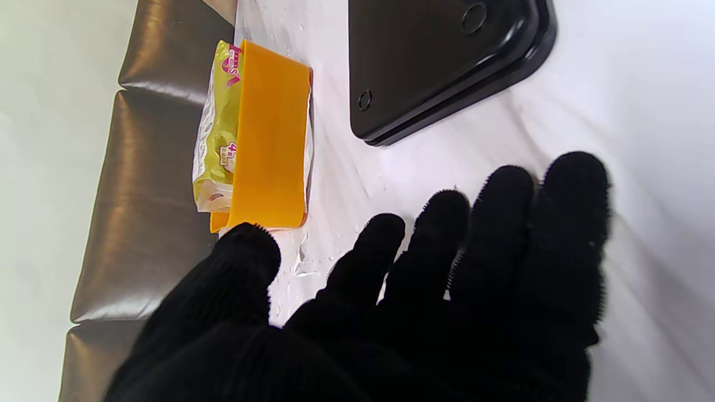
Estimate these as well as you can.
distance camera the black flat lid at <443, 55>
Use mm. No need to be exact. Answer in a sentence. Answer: I'd say 132 mm.
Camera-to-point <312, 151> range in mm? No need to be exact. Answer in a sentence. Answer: The camera is 273 mm from point <312, 151>.
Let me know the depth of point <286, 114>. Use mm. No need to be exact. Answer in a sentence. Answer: The depth is 271 mm.
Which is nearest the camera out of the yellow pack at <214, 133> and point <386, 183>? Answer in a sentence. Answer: Point <386, 183> is nearer the lens.
